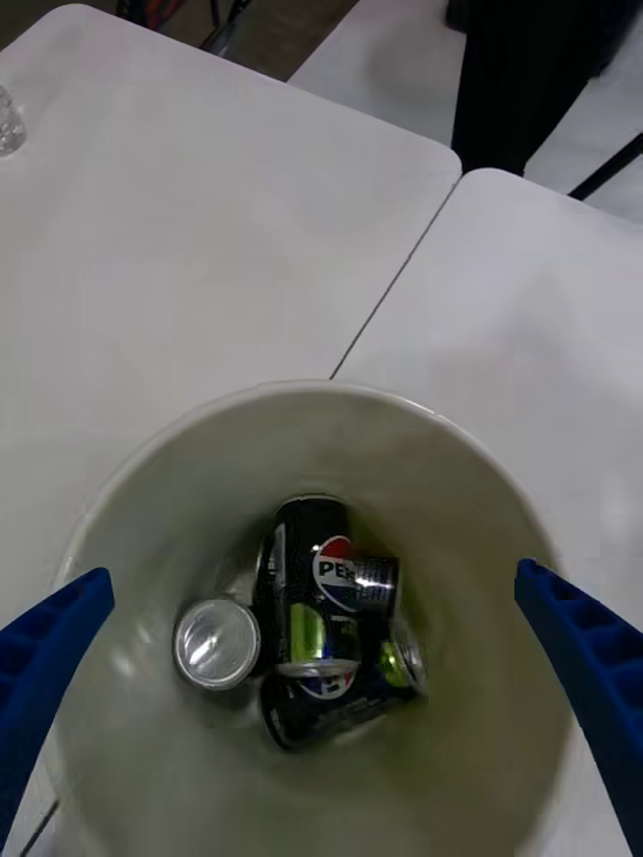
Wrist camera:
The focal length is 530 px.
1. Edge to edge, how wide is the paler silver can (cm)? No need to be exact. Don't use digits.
five centimetres
